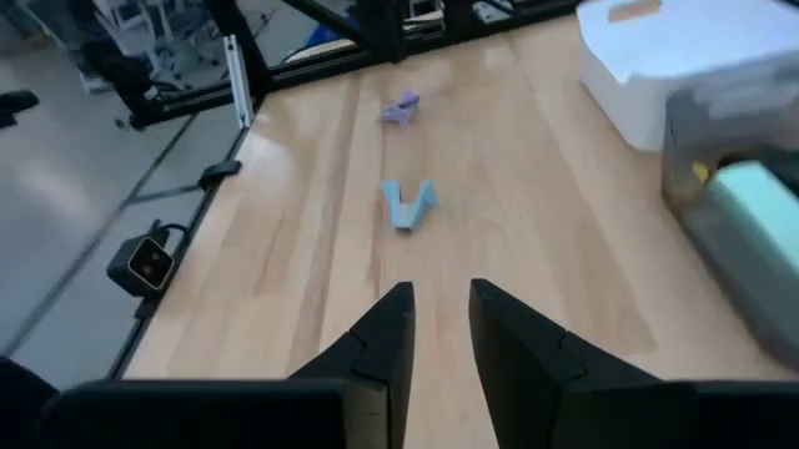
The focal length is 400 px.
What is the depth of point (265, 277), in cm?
38.8
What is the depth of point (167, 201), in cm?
221.2
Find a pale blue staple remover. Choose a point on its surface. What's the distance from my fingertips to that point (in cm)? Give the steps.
Where the fingertips would meet: at (439, 294), depth ≈ 10.9 cm
Pale blue staple remover: at (408, 208), depth ≈ 38.1 cm
Ahead = object depth − fingertip depth = 38.1 − 10.9 = 27.2 cm
Right of the fingertips ≈ -0.3 cm
Down from the fingertips ≈ -3.5 cm
Distance = √(ahead² + right² + down²) = √(27.2² + (-0.3)² + (-3.5)²) = 27.4 cm
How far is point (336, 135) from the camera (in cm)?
54.9
